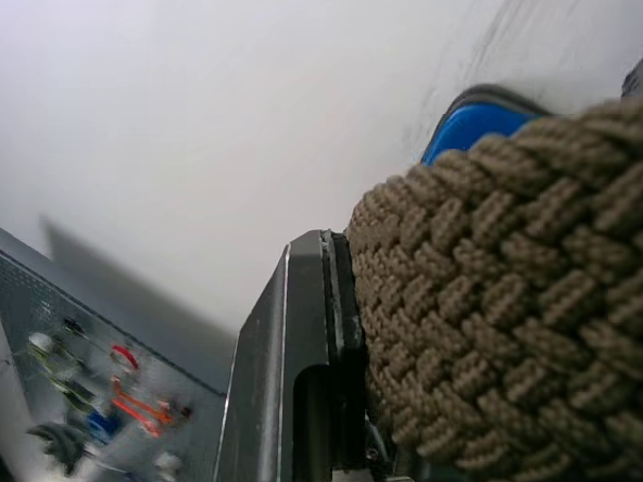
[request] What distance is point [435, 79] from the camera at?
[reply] 627 millimeters
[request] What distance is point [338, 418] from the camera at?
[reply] 61 millimeters
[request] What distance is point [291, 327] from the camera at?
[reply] 65 millimeters
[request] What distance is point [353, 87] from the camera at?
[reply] 673 millimeters
